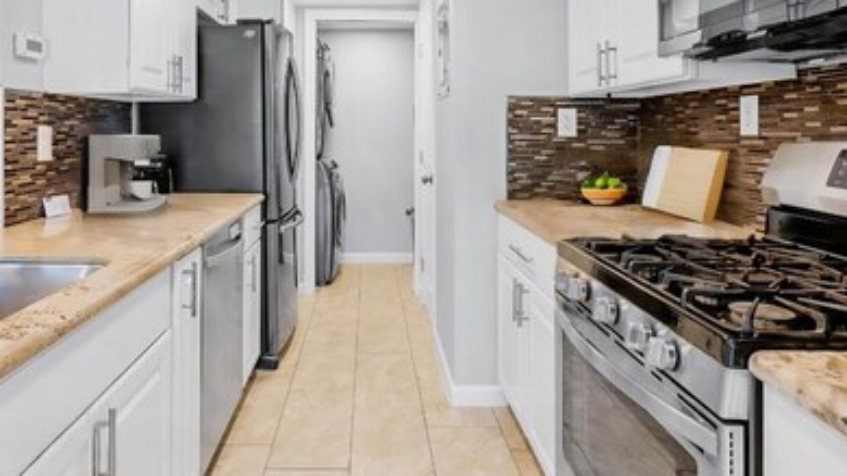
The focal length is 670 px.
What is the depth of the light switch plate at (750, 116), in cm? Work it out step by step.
Endpoints: (749, 94), (749, 137)
True size ≈ 13.6 cm
Size in pixels = 137 - 94 = 43 px
Distance from the camera = focal length × true size / size in pixels = 670 × 13.6 / 43 = 211.9 cm
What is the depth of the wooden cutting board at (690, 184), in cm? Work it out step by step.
Endpoints: (647, 173), (722, 189)
True size ≈ 27.4 cm
Size in pixels = √((722 - 647)² + (189 - 173)²) = 77 px
Distance from the camera = focal length × true size / size in pixels = 670 × 27.4 / 77 = 238.4 cm
